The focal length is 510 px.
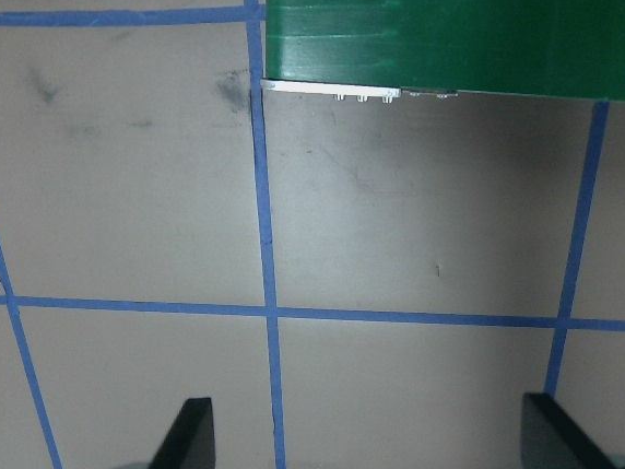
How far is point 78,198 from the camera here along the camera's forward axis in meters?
0.421

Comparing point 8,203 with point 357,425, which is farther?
point 357,425

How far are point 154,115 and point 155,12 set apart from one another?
0.073 m

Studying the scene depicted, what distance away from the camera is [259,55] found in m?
0.359

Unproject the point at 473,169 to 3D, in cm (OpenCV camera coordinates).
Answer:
(11.9, -4.8, 37.1)

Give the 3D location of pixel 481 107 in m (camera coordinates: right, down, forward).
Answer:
(0.119, -0.090, 0.353)

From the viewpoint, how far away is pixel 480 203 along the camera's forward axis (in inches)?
14.94

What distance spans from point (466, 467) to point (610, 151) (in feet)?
1.032

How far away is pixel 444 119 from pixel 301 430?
31.6 cm

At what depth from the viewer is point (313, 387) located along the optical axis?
0.466 m

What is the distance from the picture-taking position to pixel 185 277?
0.438 m

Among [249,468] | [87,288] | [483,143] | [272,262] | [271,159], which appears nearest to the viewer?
[483,143]

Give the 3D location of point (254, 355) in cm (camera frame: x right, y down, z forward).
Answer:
(-5.3, 10.9, 46.1)

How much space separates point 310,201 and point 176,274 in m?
0.136

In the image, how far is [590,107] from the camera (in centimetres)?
34.3

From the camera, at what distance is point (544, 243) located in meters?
0.385

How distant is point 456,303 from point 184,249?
0.756 ft

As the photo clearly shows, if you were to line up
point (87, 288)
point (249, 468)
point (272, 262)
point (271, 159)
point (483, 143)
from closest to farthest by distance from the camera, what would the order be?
point (483, 143)
point (271, 159)
point (272, 262)
point (87, 288)
point (249, 468)

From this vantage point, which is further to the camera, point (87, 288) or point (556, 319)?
point (87, 288)

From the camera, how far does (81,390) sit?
0.503 meters

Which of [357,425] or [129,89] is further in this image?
[357,425]

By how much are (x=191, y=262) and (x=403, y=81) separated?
0.240 meters

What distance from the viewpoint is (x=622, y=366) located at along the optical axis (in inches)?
16.45
